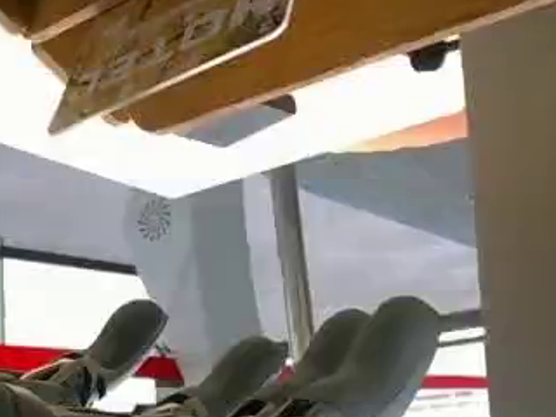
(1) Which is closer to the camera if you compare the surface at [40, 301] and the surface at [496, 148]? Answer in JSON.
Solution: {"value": "surface at [496, 148]"}
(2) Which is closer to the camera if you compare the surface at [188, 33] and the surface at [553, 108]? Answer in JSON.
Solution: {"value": "surface at [188, 33]"}
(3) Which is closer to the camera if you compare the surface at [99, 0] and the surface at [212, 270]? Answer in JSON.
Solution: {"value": "surface at [99, 0]"}
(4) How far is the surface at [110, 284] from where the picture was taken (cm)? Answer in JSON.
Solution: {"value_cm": 354.5}
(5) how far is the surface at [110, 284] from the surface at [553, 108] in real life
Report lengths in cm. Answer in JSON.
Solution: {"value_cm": 340.4}
